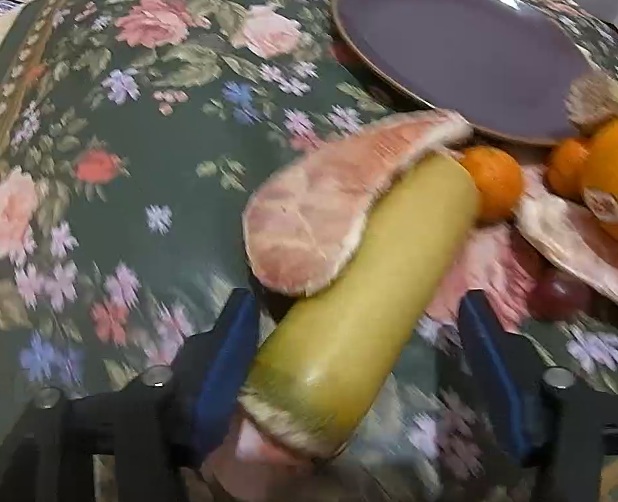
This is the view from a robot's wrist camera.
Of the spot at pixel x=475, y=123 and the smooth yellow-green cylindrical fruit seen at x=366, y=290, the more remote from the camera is the spot at pixel x=475, y=123.
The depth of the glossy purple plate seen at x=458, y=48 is 0.230 meters.
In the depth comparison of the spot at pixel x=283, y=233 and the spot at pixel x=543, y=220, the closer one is the spot at pixel x=283, y=233.
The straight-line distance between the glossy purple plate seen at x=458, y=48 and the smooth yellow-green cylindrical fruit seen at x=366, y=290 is 0.206 meters.
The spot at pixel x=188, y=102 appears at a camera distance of 0.171 meters.
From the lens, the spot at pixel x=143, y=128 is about 0.160 meters away.
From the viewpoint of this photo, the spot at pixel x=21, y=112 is 0.183 meters away.
